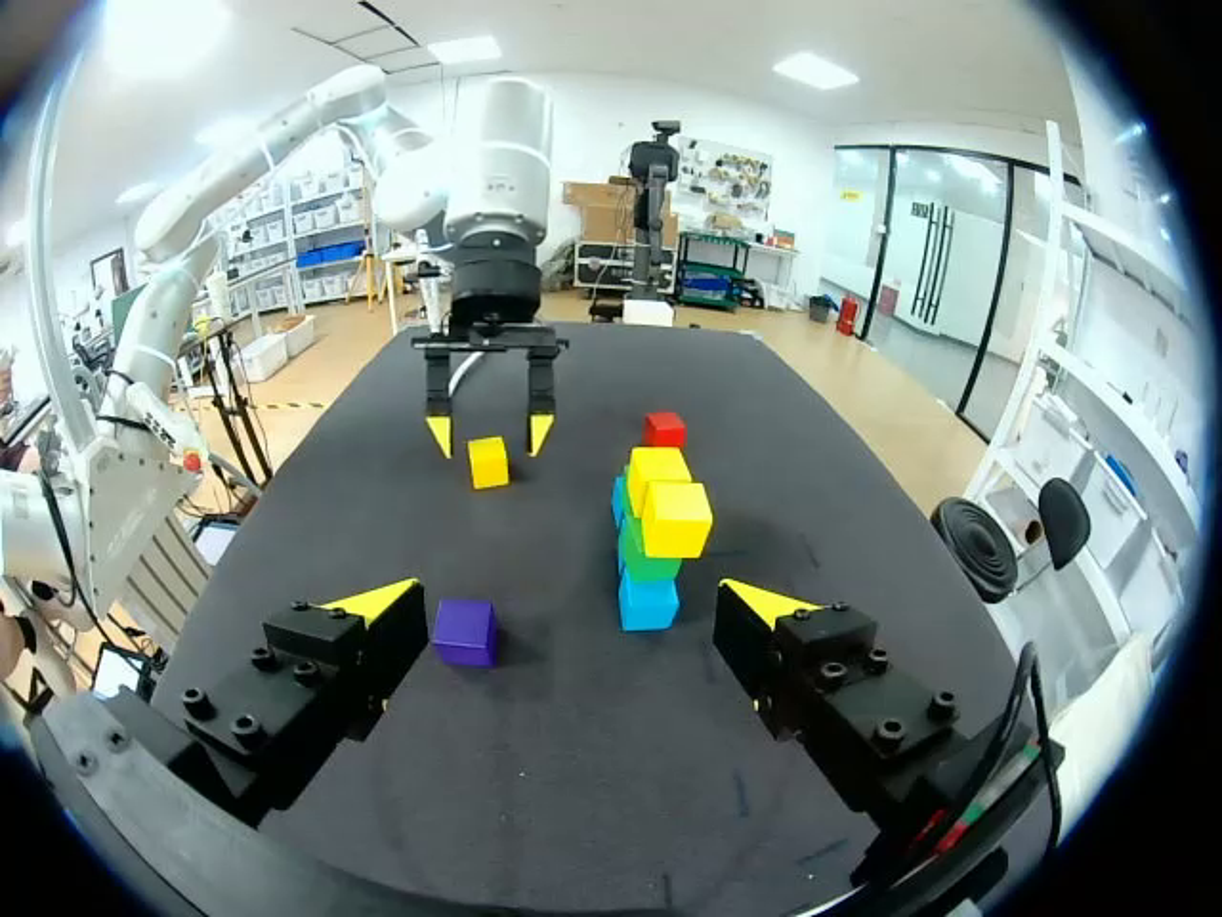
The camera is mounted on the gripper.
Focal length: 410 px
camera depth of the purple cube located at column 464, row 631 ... 0.193 m
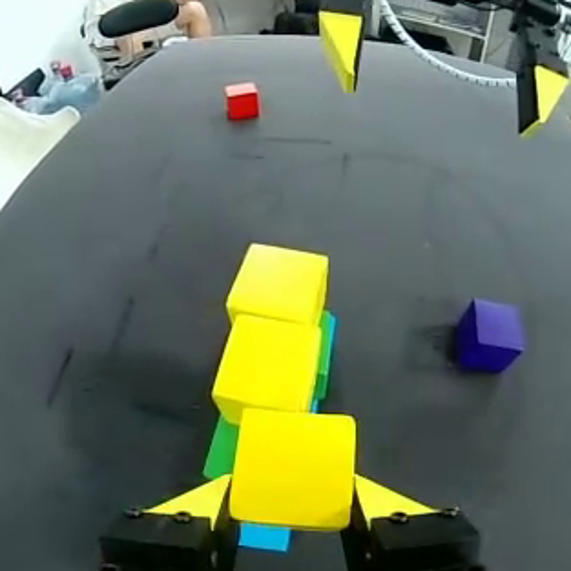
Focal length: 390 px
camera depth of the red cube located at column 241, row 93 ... 0.331 m
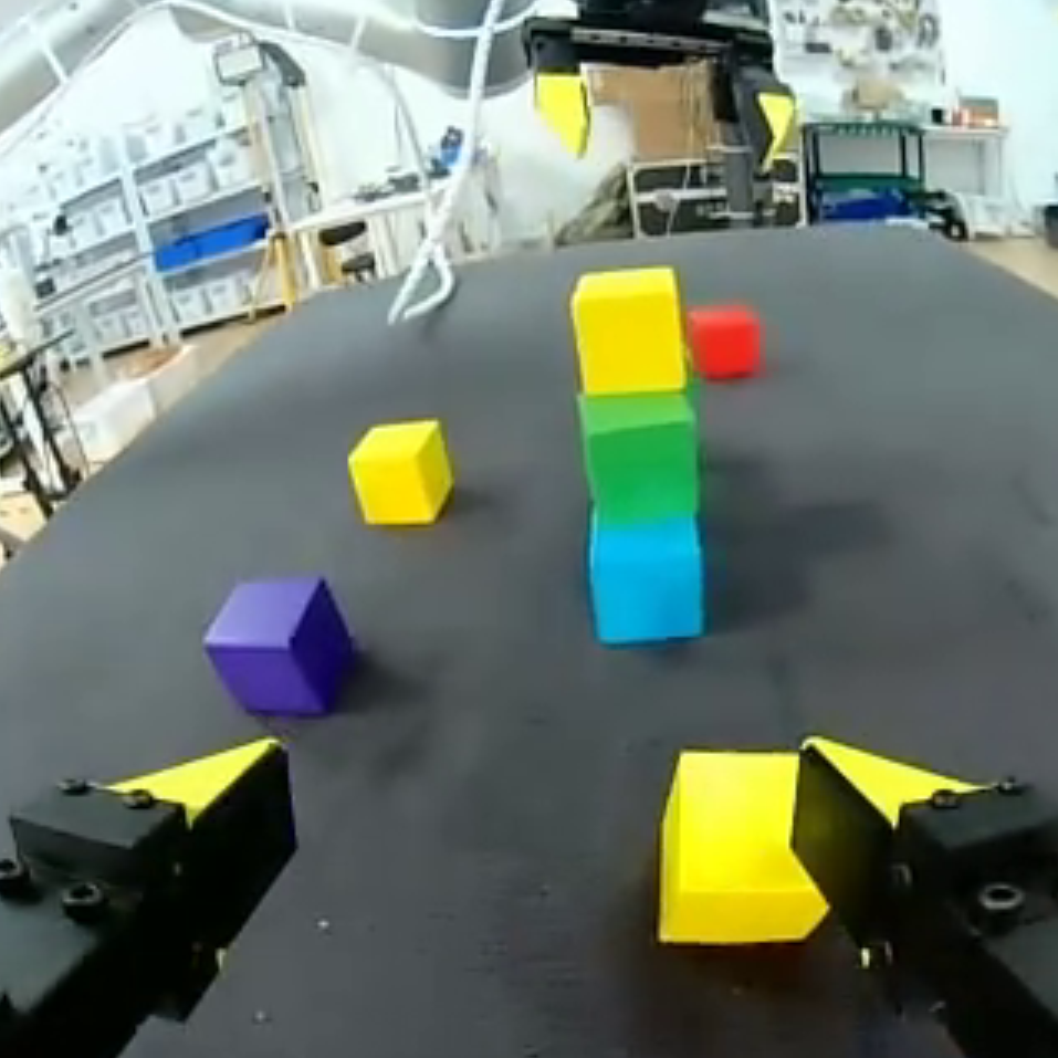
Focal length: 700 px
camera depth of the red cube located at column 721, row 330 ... 0.342 m
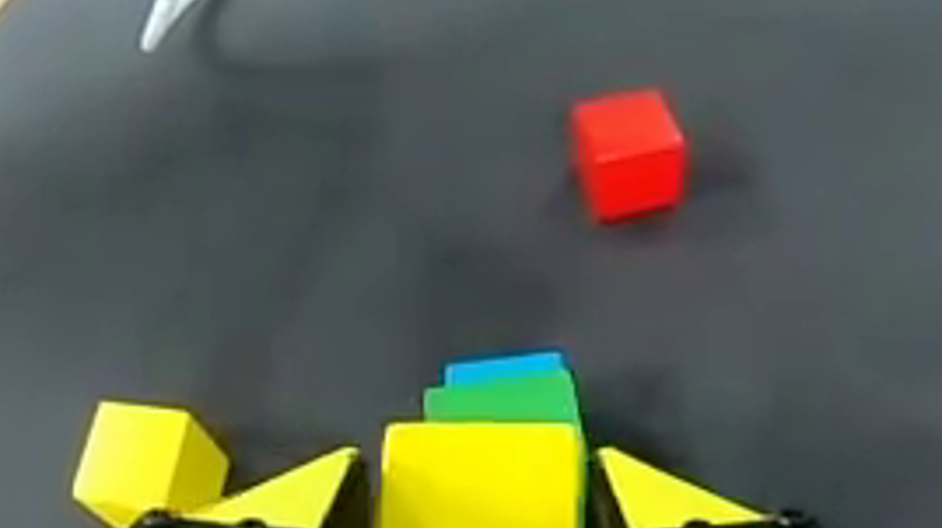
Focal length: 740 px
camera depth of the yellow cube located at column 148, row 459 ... 0.167 m
